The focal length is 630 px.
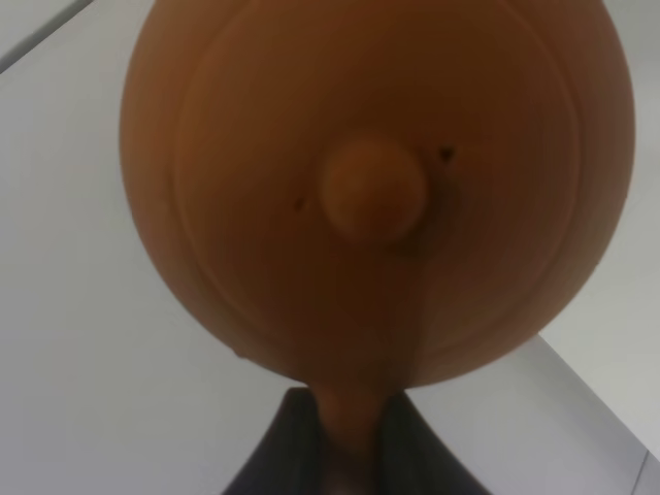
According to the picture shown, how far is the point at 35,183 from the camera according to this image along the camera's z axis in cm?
29.0

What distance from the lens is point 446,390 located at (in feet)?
1.029

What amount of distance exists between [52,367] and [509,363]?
0.223 metres

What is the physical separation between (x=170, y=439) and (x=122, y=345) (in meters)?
0.056

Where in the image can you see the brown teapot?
(259,155)

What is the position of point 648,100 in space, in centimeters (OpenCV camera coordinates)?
(11.0, -4.9, 21.8)

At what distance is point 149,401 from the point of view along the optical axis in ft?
1.043

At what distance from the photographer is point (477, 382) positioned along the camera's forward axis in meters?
0.312

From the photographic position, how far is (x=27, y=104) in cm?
28.4

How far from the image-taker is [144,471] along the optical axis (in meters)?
0.321

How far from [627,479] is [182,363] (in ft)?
0.761

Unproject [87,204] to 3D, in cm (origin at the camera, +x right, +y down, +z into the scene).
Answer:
(-11.2, -1.8, 29.4)

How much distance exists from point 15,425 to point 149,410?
62 mm

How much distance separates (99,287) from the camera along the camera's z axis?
302mm

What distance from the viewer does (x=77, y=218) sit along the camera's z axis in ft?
0.968
